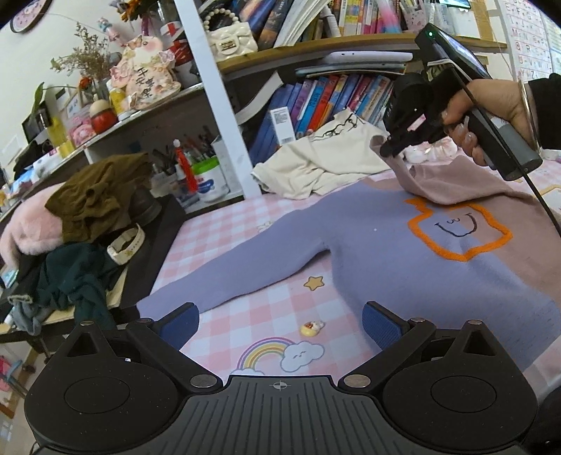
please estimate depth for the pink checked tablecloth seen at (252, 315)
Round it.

Somewhere near 12 inches.

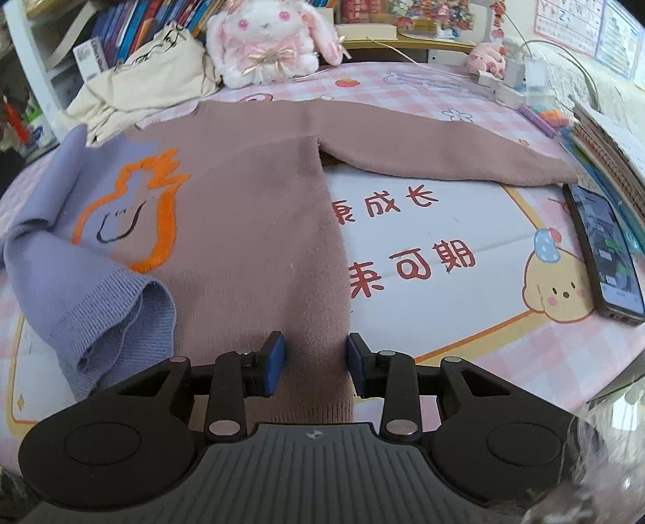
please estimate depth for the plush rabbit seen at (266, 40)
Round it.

Somewhere near 14 inches.

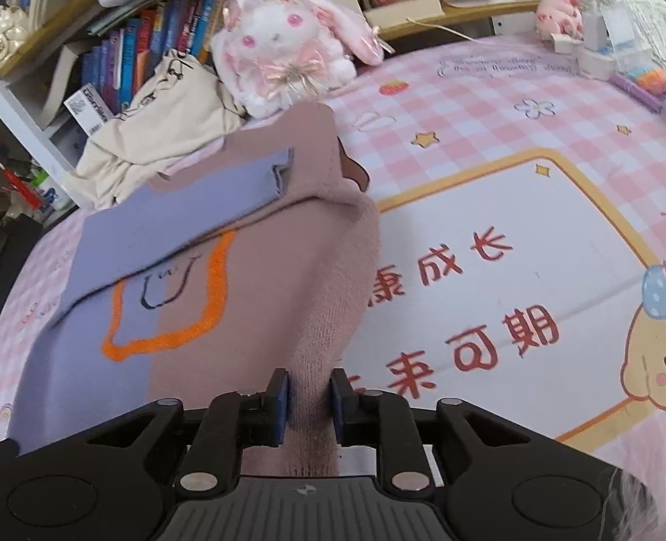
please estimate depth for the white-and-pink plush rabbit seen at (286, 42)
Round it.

Somewhere near 15 inches.

